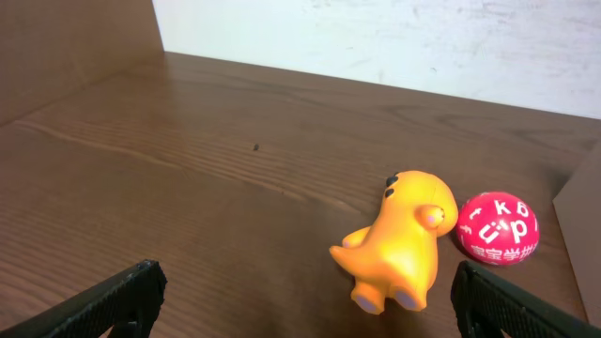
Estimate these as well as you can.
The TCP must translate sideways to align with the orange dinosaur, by 5.8 cm to the right.
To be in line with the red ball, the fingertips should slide 15.8 cm to the right.
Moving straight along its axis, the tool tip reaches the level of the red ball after 13.0 cm.
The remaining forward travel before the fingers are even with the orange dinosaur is 9.2 cm.
